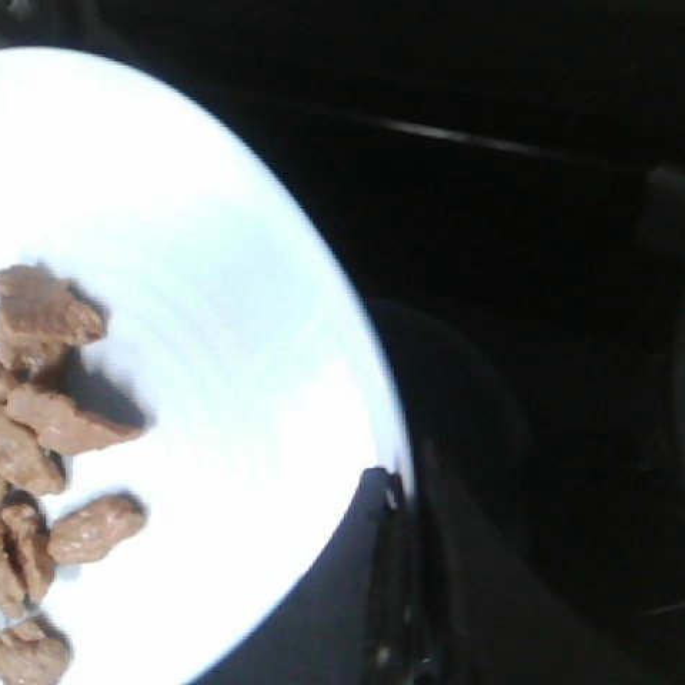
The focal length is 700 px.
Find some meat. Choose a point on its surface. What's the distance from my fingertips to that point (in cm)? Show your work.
Where the fingertips would meet: at (415, 518), depth ≈ 11.7 cm
Meat: at (86, 534), depth ≈ 15.4 cm
Ahead = object depth - fingertip depth = 15.4 - 11.7 = 3.7 cm
Right of the fingertips ≈ -7.1 cm
Down from the fingertips ≈ 1.3 cm
Distance = sqrt(ahead^2 + right^2 + down^2) = sqrt(3.7^2 + (-7.1)^2 + 1.3^2) = 8.1 cm
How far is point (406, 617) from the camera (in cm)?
7.6
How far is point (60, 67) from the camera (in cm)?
13.0
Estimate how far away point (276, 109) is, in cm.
25.6
